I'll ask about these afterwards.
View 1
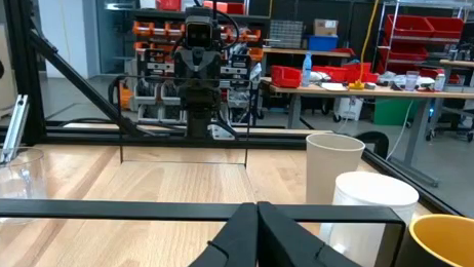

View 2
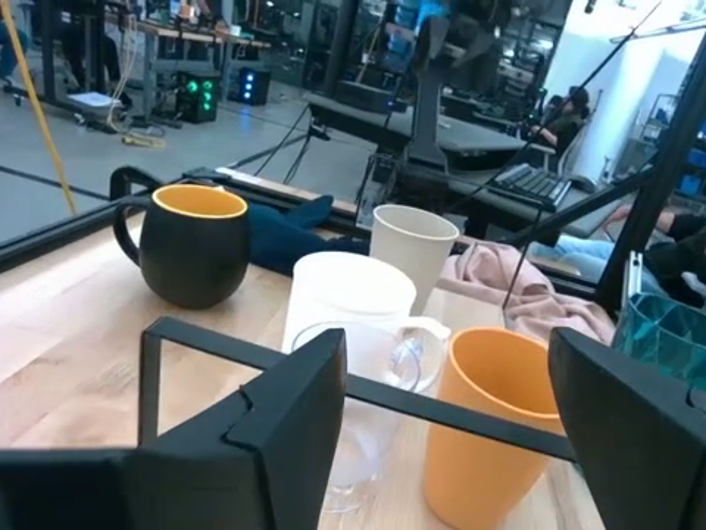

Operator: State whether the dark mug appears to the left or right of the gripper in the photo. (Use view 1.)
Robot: right
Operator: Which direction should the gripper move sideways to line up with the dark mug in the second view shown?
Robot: left
